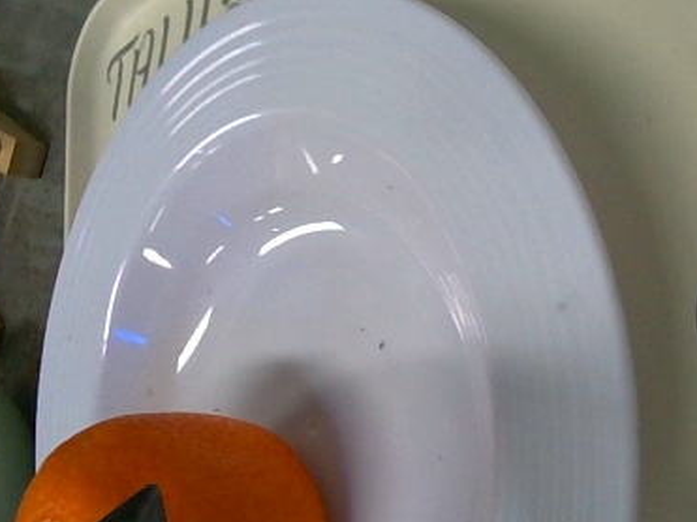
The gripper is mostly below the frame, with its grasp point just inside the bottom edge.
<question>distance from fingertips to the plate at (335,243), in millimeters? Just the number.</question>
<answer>112</answer>
